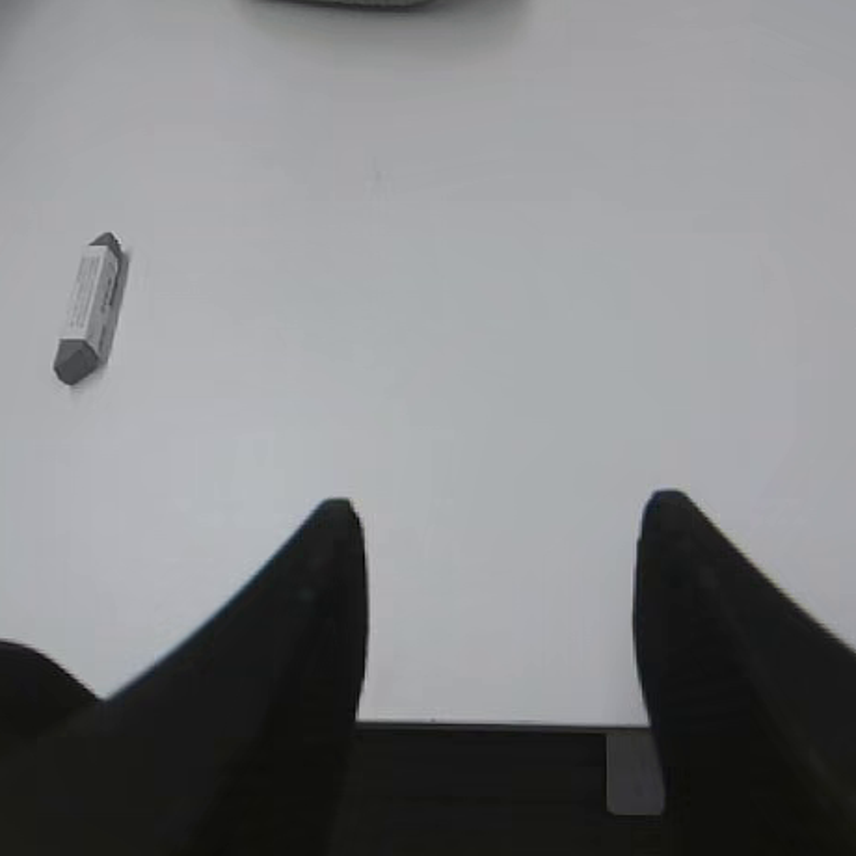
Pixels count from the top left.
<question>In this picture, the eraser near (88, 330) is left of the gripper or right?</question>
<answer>left</answer>
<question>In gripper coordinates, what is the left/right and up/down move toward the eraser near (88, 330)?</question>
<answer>157 millimeters left, 58 millimeters down.</answer>
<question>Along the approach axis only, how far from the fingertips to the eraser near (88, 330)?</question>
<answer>235 millimeters forward.</answer>
